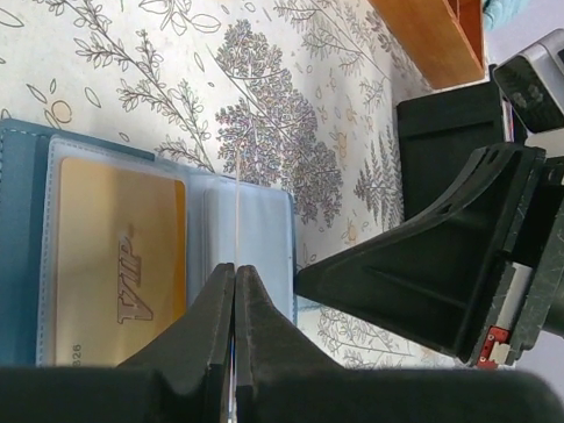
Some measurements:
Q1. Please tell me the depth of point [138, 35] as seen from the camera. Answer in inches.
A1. 7.4 in

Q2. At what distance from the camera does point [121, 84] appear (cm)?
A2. 18.0 cm

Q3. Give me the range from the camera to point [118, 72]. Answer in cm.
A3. 17.9 cm

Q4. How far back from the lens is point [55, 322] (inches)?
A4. 5.7 in

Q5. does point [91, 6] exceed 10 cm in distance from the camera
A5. yes

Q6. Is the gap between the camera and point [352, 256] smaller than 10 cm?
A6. no

